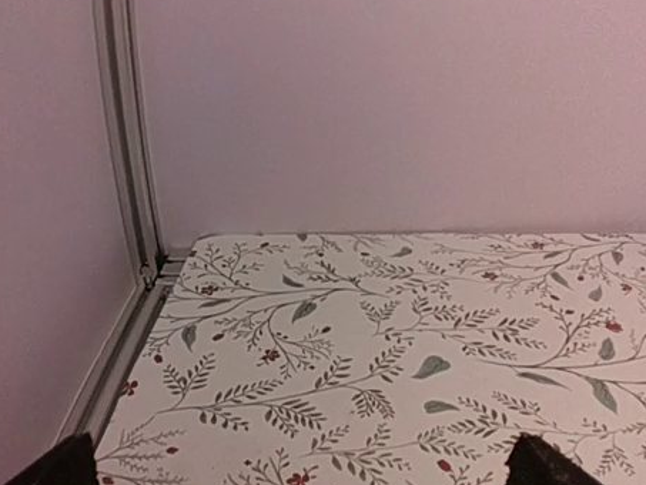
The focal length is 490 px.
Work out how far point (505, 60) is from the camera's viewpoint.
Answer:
439 millimeters
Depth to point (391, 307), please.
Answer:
404 millimeters
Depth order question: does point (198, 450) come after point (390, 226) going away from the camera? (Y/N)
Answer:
N
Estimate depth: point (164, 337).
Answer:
369 millimeters
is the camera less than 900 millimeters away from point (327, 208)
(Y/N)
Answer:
Y
